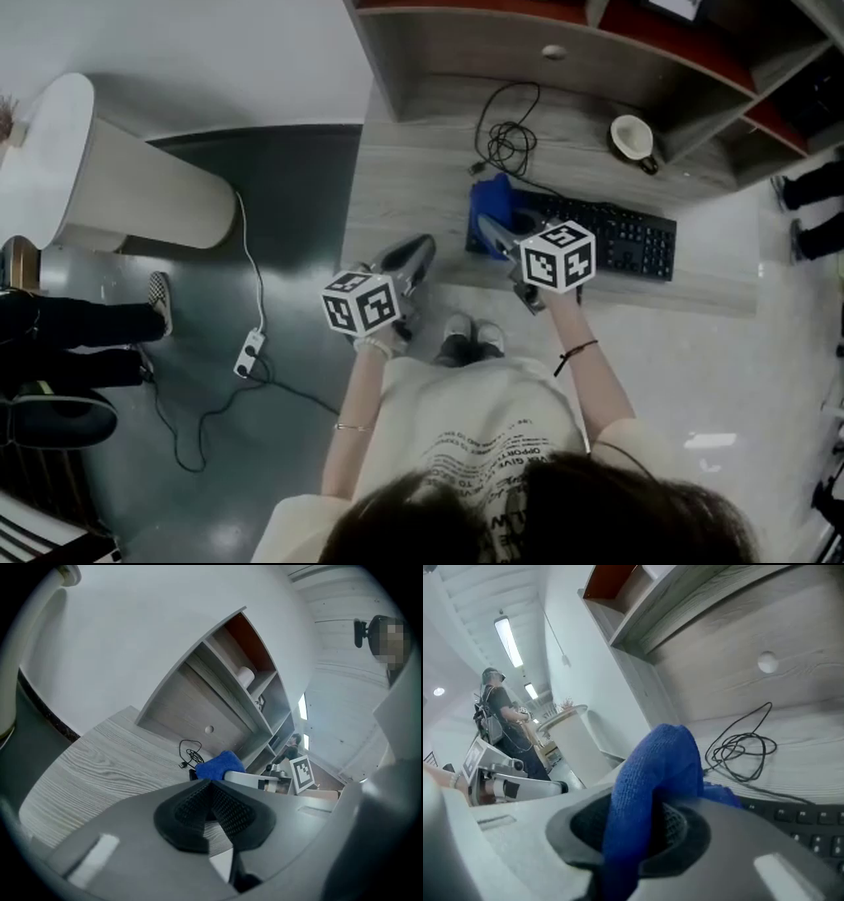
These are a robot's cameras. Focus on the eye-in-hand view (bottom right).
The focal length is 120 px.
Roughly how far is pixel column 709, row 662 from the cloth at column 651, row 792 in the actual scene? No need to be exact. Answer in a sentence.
In the real scene, pixel column 709, row 662 and the cloth at column 651, row 792 are separated by 35 centimeters, point to point.
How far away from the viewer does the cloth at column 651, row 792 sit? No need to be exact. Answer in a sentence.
In camera coordinates, the cloth at column 651, row 792 has a depth of 8 centimeters.
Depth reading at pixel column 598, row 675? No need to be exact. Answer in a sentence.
The z-distance from the camera to pixel column 598, row 675 is 82 centimeters.
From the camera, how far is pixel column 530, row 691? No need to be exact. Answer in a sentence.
Relative to the camera, pixel column 530, row 691 sits at a depth of 286 centimeters.
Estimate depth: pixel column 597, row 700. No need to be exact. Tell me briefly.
The camera depth at pixel column 597, row 700 is 106 centimeters.
